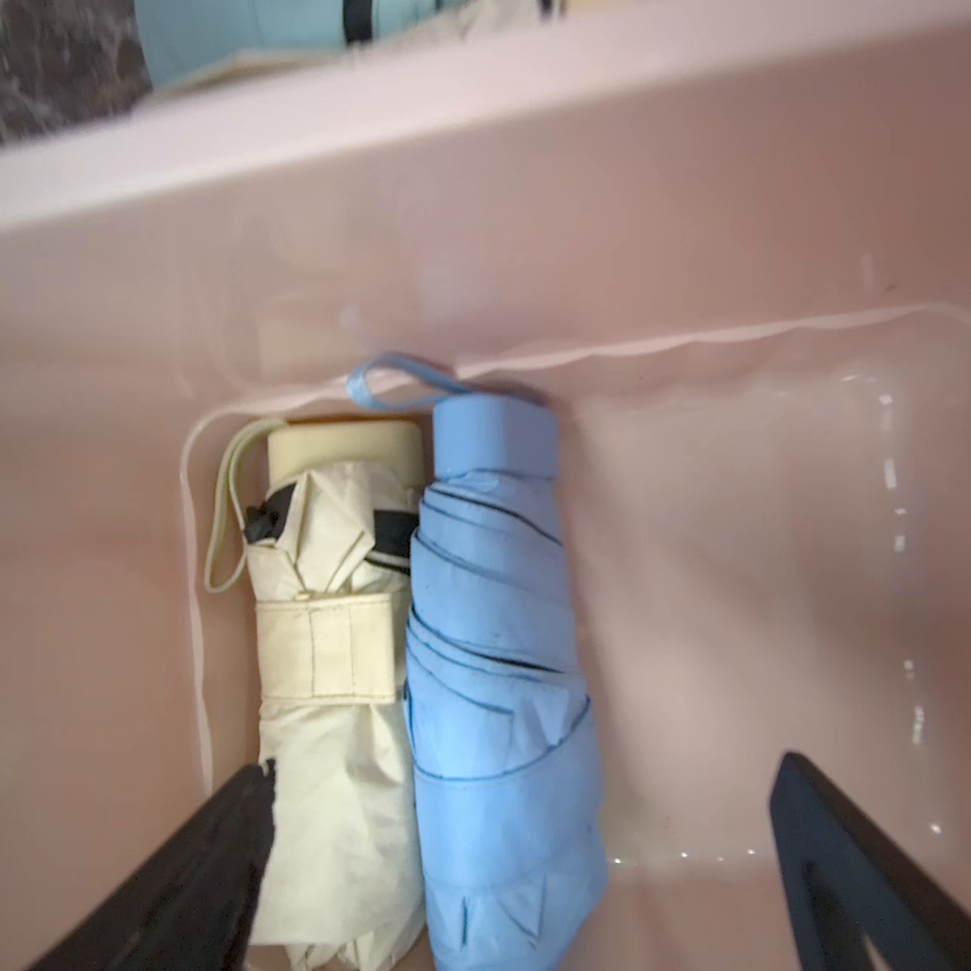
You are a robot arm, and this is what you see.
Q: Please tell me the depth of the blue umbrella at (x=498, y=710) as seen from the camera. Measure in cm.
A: about 15 cm
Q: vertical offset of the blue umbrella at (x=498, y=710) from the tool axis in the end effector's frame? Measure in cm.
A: 3 cm down
